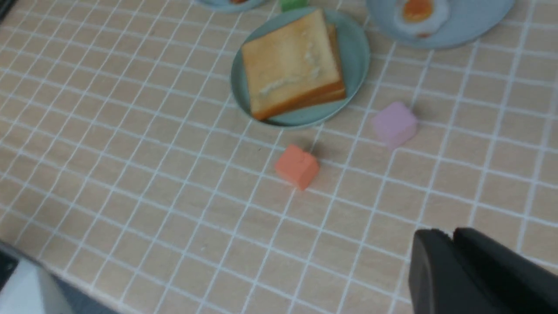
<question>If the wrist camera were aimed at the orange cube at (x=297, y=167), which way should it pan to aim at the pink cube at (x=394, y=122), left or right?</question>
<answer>right</answer>
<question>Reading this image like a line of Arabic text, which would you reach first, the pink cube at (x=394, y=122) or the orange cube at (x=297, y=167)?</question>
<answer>the pink cube</answer>
